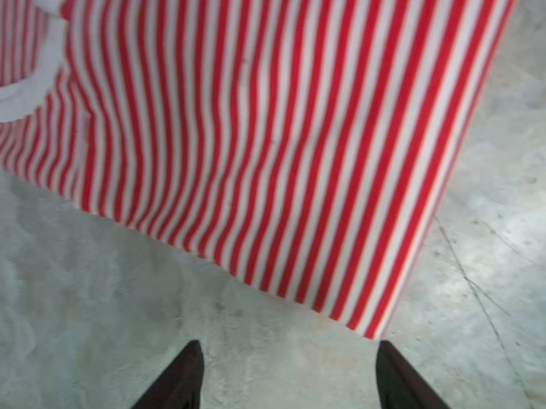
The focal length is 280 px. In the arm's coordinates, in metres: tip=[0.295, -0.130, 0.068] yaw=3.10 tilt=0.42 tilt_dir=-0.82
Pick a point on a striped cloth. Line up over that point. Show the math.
Striped cloth: pixel (252, 116)
Going straight down, the gripper lands at: (321, 274)
Offset right in the picture ≈ -0.037 m
Offset up in the picture ≈ 0.079 m
Picture right, in the arm's axes = (cos(yaw), sin(yaw)) = (cos(3.10), sin(3.10)) = (-0.999, 0.042)
Picture up, in the arm's axes = (-sin(yaw), cos(yaw)) = (-0.042, -0.999)
Move = offset right × picture right + offset up × picture up = -0.037 × (-0.999, 0.042) + 0.079 × (-0.042, -0.999) = (0.034, -0.080) m
Goal = tip + move = (0.295, -0.130) + (0.034, -0.080) = (0.329, -0.210) m
Length of the move = √(0.034² + (-0.080)²) = 0.087 m
Lined up before moving (within 0.02 m)? 0.087 ≥ 0.02, so no
